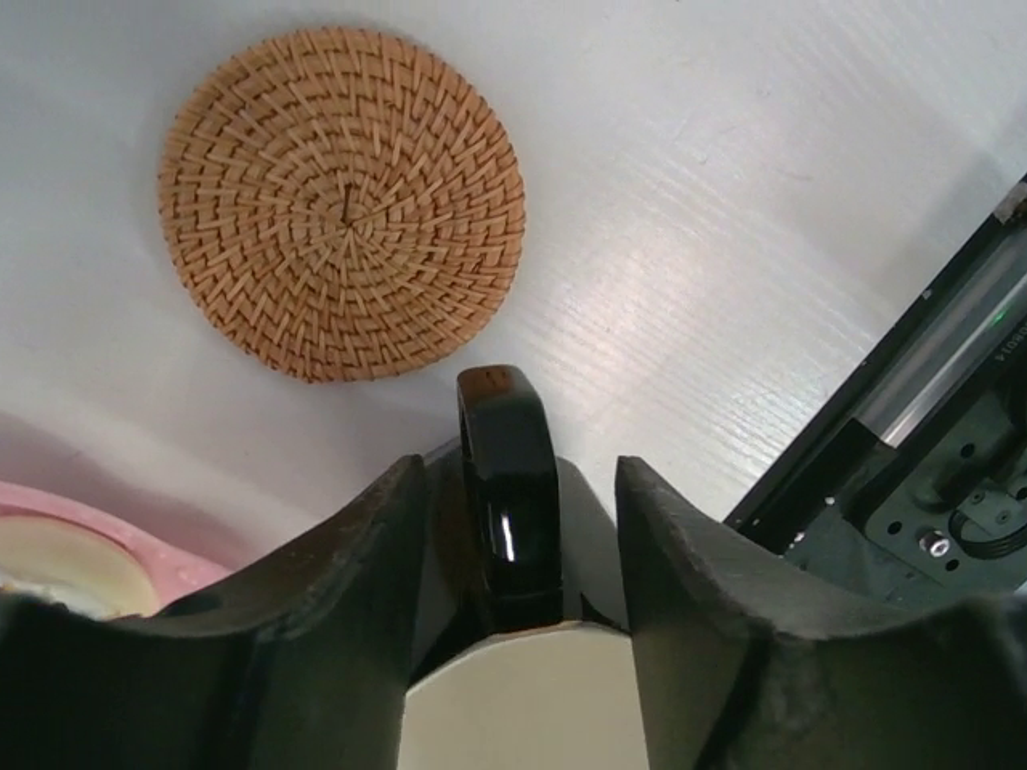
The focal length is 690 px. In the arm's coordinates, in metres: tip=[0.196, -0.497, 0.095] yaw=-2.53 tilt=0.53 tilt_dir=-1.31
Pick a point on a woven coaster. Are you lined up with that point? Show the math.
Woven coaster: pixel (342, 188)
Where the gripper would land: (520, 469)
Error right in the image ≈ -0.035 m
Error up in the image ≈ 0.053 m
Image right, in the arm's axes = (cos(yaw), sin(yaw)) = (cos(-2.53), sin(-2.53)) = (-0.819, -0.574)
Image up, in the arm's axes = (-sin(yaw), cos(yaw)) = (0.574, -0.819)
Move = error right · image right + error up · image up = -0.035 · (-0.819, -0.574) + 0.053 · (0.574, -0.819) = (0.059, -0.023) m
Goal = tip + move = (0.196, -0.497) + (0.059, -0.023) = (0.255, -0.520) m
Distance to move = √(0.059² + (-0.023)²) = 0.063 m
Lined up (within 0.02 m)? 0.063 ≥ 0.02, so no
